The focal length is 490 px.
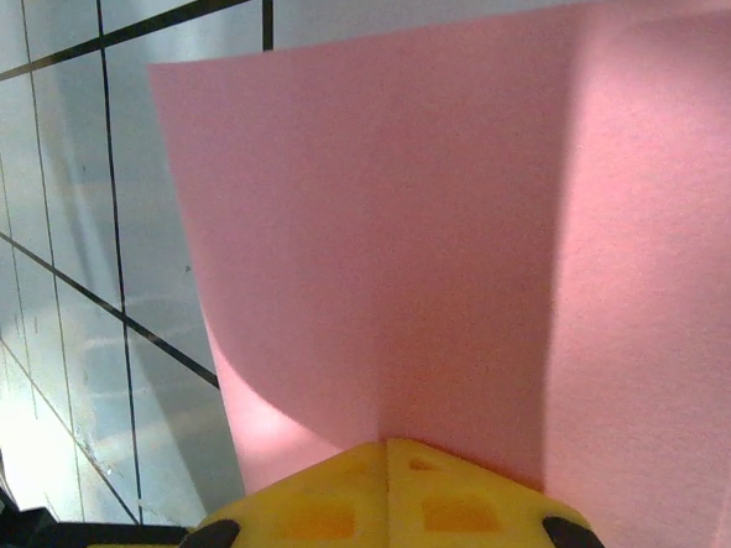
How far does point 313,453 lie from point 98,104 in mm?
152

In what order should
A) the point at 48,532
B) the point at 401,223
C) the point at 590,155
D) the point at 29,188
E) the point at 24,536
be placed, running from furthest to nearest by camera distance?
the point at 29,188, the point at 24,536, the point at 48,532, the point at 401,223, the point at 590,155

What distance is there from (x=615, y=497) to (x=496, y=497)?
0.01 m

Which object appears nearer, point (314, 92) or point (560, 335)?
point (560, 335)

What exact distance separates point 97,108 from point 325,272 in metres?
0.14

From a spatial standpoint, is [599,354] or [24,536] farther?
[24,536]

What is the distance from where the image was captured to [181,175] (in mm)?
135

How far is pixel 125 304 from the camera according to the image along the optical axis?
191mm

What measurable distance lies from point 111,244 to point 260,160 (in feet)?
0.39

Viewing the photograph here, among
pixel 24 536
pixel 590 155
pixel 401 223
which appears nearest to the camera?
pixel 590 155

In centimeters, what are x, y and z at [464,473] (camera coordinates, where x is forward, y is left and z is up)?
(7.4, -1.5, -3.1)

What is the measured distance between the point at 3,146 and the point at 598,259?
36.3cm

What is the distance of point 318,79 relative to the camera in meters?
0.09

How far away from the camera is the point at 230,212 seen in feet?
0.38

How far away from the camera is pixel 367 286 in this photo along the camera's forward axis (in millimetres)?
87

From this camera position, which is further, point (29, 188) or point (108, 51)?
point (29, 188)

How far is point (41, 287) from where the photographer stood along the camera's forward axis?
0.948ft

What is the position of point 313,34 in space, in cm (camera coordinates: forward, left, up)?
(9.5, 1.0, 4.6)

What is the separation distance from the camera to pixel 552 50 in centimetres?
6.1

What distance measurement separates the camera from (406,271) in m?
0.08

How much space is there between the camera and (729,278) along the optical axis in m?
0.05

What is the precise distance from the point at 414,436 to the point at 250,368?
0.05 m

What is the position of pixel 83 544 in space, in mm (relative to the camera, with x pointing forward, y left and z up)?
(127, 74, -71)
